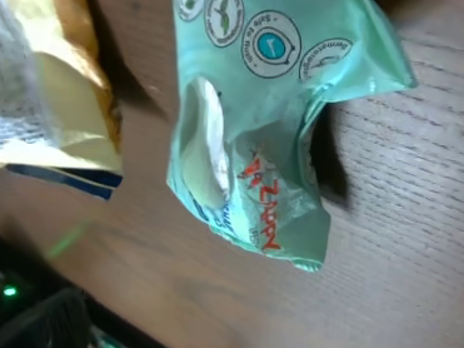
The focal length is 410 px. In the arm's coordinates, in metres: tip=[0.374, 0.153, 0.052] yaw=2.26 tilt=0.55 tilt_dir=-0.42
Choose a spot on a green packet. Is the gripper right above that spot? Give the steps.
Green packet: pixel (288, 44)
Going straight down, the gripper lands at: (370, 164)
Error right in the image ≈ -0.015 m
Error up in the image ≈ 0.051 m
Image right, in the arm's axes = (cos(yaw), sin(yaw)) = (cos(2.26), sin(2.26)) = (-0.636, 0.772)
Image up, in the arm's axes = (-sin(yaw), cos(yaw)) = (-0.772, -0.636)
Move = error right * image right + error up * image up = -0.015 * (-0.636, 0.772) + 0.051 * (-0.772, -0.636) = (-0.030, -0.044) m
Goal = tip + move = (0.374, 0.153) + (-0.030, -0.044) = (0.344, 0.109) m
Length of the move = sqrt((-0.030)^2 + (-0.044)^2) = 0.053 m
Lined up (within 0.02 m)? 0.053 >= 0.02, so no
